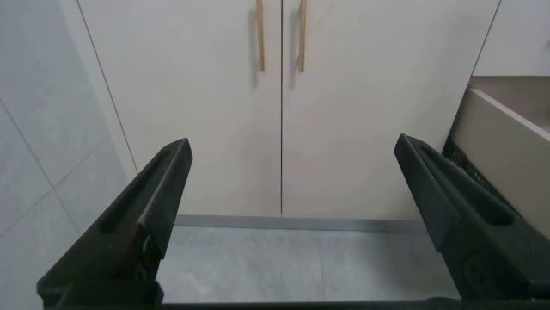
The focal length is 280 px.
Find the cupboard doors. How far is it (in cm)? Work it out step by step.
Position in the image: (345, 102)
Endpoints: (283, 108), (457, 110)
Size in the image = √((457 − 283)² + (110 − 108)²) = 174 px
True size ≈ 39.5 cm
Distance = focal length × true size / size in the image = 280 × 39.5 / 174 = 63.6 cm
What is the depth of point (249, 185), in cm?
79.6
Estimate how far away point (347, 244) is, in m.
0.919
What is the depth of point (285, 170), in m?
0.761
